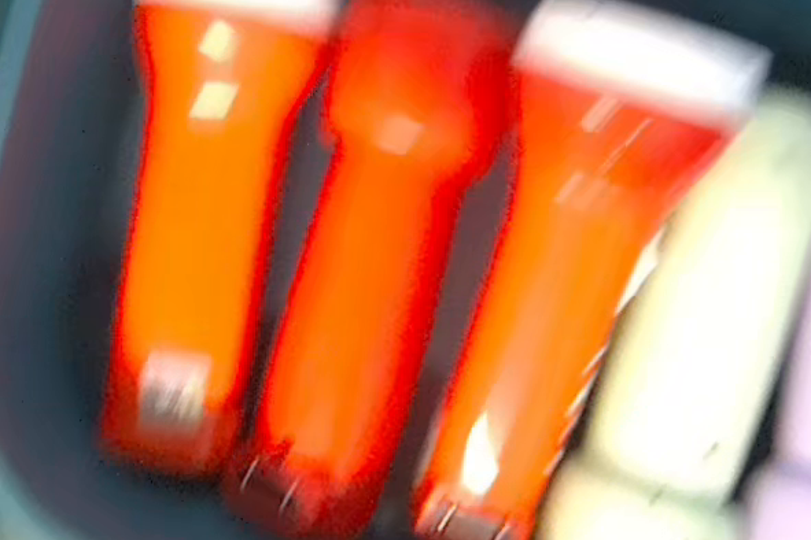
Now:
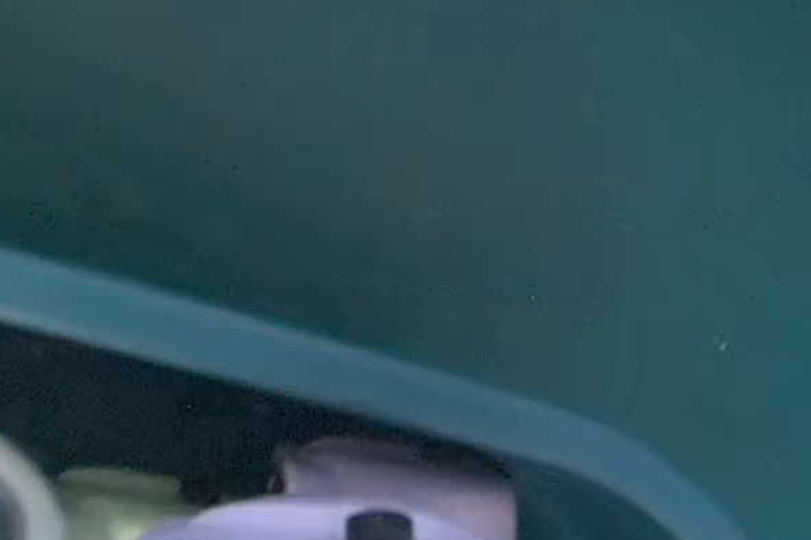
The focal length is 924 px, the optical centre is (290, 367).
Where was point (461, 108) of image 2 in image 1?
out of view
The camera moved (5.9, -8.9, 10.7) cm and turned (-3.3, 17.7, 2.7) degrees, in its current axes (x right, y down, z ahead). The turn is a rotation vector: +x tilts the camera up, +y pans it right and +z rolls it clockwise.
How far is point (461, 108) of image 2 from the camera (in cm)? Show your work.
Match in image 1: out of view, so can't triangulate
Depth by eye ≈ 16.4 cm
